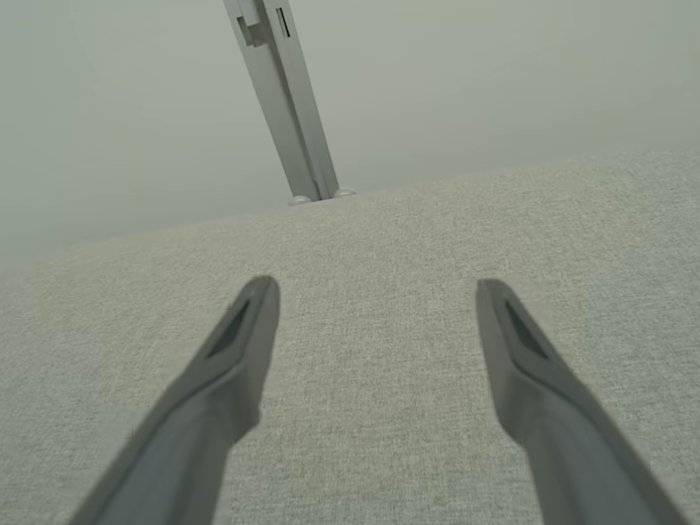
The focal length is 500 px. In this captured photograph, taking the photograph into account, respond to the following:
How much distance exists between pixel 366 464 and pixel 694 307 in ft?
0.59

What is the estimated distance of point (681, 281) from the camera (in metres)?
0.26

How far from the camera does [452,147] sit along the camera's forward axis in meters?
0.71

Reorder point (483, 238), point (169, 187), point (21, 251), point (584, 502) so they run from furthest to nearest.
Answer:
point (21, 251) > point (169, 187) > point (483, 238) > point (584, 502)

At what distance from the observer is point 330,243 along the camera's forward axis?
37.2 cm

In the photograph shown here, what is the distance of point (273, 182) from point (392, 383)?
56.8 centimetres

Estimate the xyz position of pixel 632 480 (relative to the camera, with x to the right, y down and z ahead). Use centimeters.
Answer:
(3.6, 2.8, 6.4)

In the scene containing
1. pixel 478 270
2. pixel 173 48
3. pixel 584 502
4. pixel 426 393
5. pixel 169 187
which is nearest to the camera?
pixel 584 502

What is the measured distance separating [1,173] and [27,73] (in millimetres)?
185

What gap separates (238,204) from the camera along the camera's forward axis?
79.0 cm

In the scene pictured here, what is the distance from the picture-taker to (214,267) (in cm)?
38.4

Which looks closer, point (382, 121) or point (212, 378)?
point (212, 378)

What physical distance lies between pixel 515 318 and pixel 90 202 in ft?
2.79

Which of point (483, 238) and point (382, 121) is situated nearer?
point (483, 238)

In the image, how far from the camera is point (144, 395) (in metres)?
0.28

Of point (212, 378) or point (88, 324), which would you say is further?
point (88, 324)

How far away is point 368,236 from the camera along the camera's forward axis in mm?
369

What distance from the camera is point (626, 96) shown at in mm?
654

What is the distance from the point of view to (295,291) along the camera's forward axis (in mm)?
327

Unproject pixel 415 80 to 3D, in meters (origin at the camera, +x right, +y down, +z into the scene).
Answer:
(0.088, -0.245, 0.662)

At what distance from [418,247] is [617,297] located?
4.98 inches

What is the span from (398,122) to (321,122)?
0.11m

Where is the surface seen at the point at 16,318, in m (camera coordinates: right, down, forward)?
(-0.261, 0.044, 0.392)
